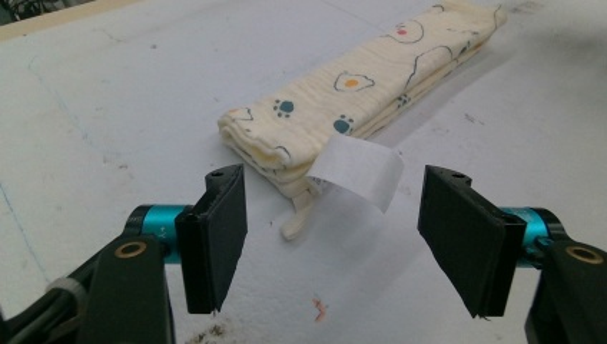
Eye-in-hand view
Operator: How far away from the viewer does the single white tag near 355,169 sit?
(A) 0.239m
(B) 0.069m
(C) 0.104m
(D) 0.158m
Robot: D
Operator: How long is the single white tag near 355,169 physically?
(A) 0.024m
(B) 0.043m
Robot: B
